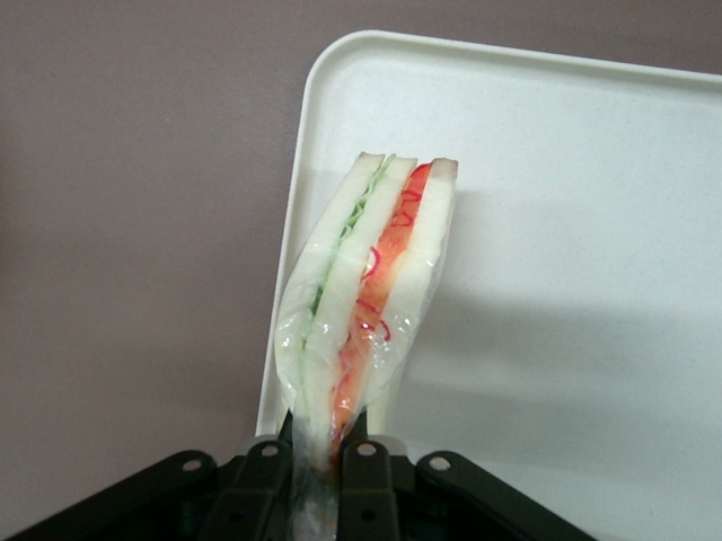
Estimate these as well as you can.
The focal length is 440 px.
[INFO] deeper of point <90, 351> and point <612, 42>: point <90, 351>
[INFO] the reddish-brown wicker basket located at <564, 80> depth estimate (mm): not in frame
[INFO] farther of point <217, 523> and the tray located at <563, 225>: tray located at <563, 225>
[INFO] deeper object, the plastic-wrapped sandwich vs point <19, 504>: point <19, 504>
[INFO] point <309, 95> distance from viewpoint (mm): 230
